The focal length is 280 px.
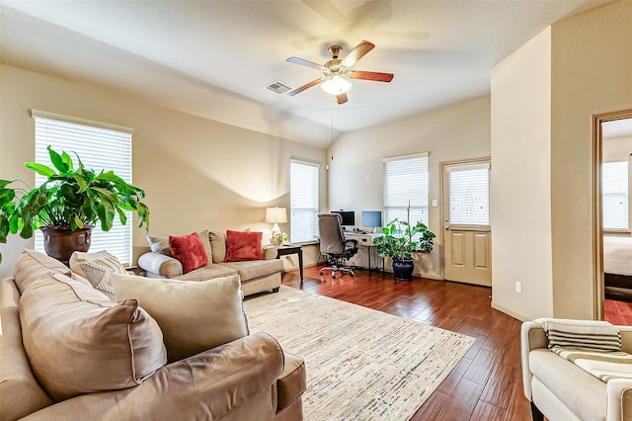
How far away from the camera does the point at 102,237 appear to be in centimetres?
342

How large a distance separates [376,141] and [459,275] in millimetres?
2978

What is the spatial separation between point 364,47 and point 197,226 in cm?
342

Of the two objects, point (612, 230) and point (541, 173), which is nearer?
point (541, 173)

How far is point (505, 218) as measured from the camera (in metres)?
3.33

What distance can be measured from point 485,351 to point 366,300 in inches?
62.6

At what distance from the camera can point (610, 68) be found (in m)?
2.42

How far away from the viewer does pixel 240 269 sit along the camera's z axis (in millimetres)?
3732

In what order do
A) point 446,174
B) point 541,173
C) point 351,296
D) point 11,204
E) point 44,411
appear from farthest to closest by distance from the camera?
point 446,174
point 351,296
point 541,173
point 11,204
point 44,411

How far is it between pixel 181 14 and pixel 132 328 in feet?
8.83

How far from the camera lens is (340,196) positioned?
636cm

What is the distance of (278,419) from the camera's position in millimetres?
1195

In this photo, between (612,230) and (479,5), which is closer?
(479,5)

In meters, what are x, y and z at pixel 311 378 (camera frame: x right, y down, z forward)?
(-0.03, 1.26, 2.06)

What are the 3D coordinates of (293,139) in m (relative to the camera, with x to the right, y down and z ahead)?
(-0.46, -1.48, 5.76)

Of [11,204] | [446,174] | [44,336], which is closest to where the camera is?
[44,336]

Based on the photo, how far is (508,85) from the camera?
323 centimetres

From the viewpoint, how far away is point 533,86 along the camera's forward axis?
287cm

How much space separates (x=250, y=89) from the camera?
3994 millimetres

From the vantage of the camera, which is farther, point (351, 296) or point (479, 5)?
point (351, 296)

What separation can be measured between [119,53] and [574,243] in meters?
4.98

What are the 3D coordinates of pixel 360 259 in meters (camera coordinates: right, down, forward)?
(0.96, 1.05, 5.90)

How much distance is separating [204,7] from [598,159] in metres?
3.72
